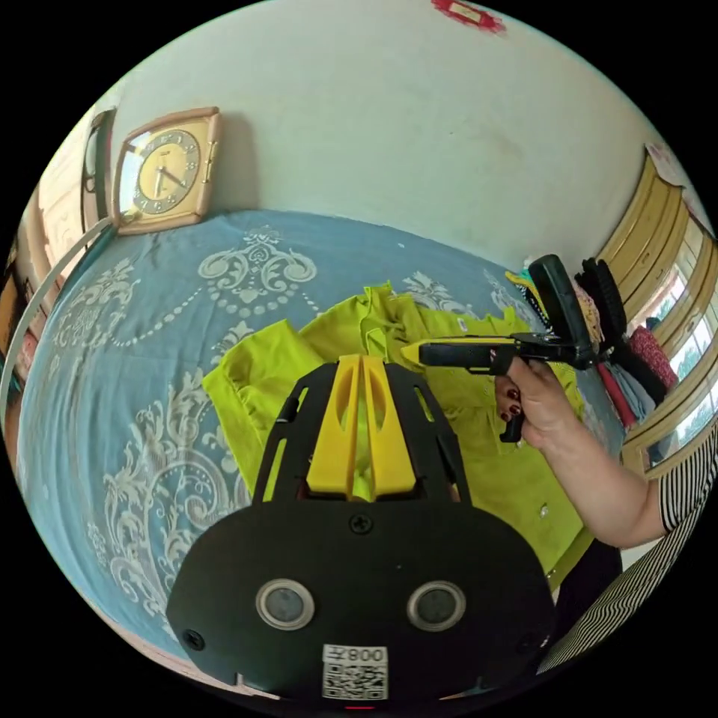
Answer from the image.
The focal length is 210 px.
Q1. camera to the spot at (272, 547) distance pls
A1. 3.8 centimeters

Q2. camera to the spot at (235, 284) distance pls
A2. 40.0 centimeters

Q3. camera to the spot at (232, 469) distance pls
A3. 21.8 centimeters

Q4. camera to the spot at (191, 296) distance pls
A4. 35.1 centimeters

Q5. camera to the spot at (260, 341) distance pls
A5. 29.6 centimeters

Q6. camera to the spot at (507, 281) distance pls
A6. 92.2 centimeters

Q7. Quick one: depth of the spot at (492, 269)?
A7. 92.8 centimeters

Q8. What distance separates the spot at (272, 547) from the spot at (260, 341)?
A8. 29.6 centimeters

